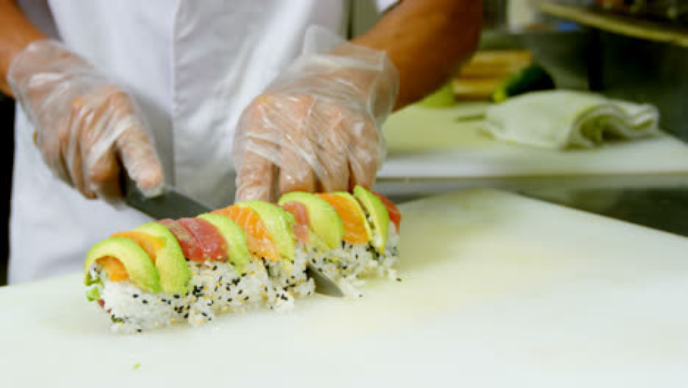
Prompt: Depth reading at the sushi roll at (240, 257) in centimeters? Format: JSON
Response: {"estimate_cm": 68.2}

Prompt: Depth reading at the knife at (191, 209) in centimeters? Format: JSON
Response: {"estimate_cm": 75.8}

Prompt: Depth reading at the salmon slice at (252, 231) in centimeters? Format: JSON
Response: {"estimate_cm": 69.1}

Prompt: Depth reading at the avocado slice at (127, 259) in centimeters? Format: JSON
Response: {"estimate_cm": 64.4}

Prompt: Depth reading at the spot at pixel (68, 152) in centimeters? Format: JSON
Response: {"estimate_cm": 82.1}

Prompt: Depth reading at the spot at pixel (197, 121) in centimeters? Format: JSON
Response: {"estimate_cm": 90.4}

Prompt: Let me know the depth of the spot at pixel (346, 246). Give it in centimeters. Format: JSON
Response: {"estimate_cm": 73.0}

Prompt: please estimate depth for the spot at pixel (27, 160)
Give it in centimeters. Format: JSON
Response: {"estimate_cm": 98.0}

